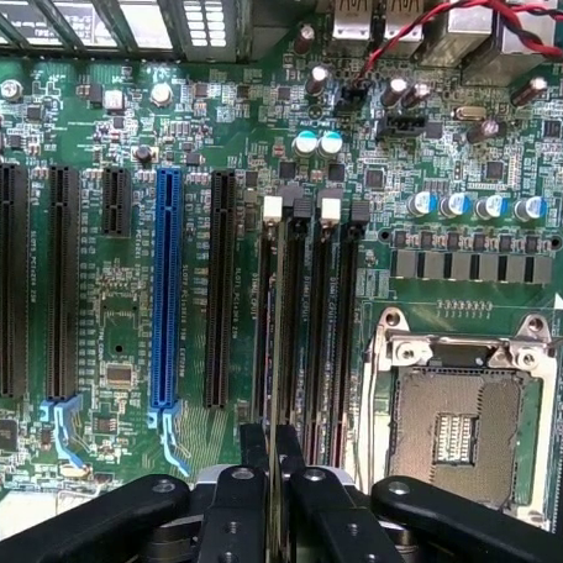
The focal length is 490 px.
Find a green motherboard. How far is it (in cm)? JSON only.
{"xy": [133, 333], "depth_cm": 19.4}
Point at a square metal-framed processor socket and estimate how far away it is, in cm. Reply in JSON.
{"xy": [466, 425], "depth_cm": 19.1}
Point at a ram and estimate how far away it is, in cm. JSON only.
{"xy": [272, 372], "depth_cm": 18.8}
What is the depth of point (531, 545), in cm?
8.2
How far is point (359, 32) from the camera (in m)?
0.167
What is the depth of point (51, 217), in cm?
18.4
